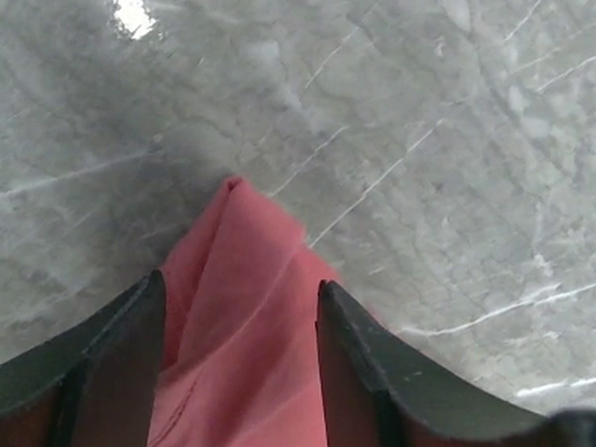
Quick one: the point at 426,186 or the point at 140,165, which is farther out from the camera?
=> The point at 426,186
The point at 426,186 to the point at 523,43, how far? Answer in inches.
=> 2.2 inches
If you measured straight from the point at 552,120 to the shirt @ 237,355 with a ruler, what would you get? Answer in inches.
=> 5.4 inches
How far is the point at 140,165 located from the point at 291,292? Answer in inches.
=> 2.3 inches
